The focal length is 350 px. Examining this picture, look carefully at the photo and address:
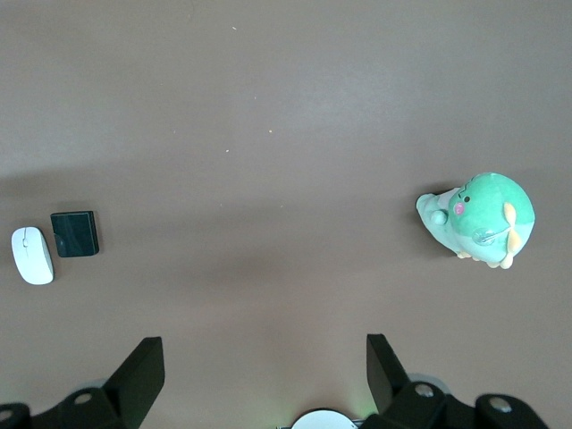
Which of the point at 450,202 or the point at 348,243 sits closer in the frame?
the point at 450,202

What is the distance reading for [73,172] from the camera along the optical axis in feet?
2.048

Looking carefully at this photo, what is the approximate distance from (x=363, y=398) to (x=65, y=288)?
63.1 centimetres

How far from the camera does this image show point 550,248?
2.069 ft

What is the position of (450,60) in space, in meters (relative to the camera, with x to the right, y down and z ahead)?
(0.272, -0.260, 0.572)

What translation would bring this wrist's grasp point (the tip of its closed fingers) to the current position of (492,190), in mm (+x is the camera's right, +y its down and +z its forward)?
(278, -93, 285)

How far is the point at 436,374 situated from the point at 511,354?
15.0 centimetres

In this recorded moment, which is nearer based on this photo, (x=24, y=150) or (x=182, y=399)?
(x=24, y=150)

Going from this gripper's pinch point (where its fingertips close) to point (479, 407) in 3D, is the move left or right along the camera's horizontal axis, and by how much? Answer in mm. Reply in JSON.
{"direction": "right", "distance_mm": 65}

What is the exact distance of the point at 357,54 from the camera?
1.884 feet

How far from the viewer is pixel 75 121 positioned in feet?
1.988

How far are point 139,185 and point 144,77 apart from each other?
188 millimetres

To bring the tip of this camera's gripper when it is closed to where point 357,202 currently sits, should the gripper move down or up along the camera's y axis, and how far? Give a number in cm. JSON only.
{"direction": "up", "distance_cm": 8.4}

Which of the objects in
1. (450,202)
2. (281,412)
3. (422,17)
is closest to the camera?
(450,202)

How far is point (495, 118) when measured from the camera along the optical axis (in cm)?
58.9

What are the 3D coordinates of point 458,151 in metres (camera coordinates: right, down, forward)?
(0.297, -0.113, 0.601)

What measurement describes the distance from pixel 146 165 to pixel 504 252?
1.912ft

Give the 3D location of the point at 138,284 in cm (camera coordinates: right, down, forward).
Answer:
(-28.7, 13.2, 66.3)

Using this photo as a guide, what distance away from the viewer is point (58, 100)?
0.600 m

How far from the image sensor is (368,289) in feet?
2.144

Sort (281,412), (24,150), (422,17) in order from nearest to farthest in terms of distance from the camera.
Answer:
(422,17), (24,150), (281,412)

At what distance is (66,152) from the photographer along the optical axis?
61.7cm

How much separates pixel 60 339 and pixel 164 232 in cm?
32.0

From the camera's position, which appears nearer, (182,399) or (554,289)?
(554,289)

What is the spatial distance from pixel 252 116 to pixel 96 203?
0.330m

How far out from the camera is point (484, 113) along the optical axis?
0.587 meters

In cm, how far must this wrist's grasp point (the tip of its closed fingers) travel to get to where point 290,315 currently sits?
52.1
